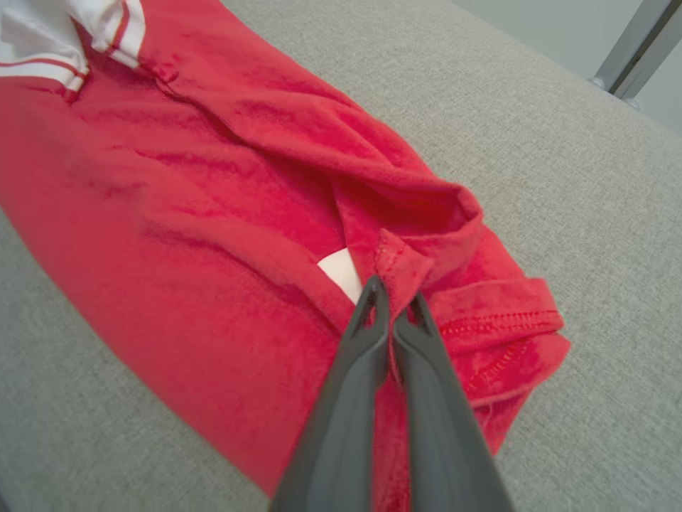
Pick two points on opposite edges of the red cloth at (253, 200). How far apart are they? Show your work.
Real size ≈ 15.6 cm
Opposite edges: (118, 355), (344, 96)
Apparent size = √((344 − 118)² + (355 − 96)²) = 344 px
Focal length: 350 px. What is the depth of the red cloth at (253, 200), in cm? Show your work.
Depth = focal length × real size / apparent size = 350 × 15.6 / 344 = 15.9 cm
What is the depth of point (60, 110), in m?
0.177
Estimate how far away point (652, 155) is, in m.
0.254
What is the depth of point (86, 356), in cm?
13.9
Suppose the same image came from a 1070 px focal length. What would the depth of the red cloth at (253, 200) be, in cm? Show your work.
Depth = focal length × real size / apparent size = 1070 × 15.6 / 344 = 48.5 cm
